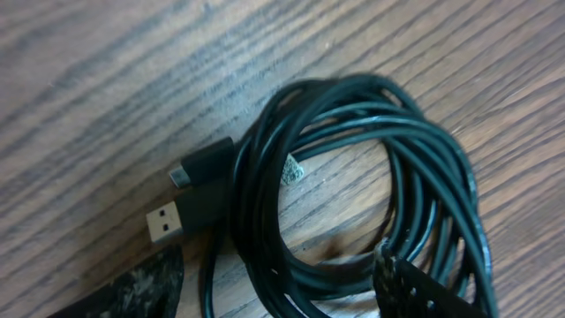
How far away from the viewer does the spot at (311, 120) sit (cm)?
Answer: About 10.4 centimetres.
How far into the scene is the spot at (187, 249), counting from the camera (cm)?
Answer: About 11.5 centimetres.
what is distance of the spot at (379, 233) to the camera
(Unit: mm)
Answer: About 130 millimetres.
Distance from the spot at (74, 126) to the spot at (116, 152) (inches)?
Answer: About 0.7 inches.
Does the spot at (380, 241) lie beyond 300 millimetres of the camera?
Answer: No.
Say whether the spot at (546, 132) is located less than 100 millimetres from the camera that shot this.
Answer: No.
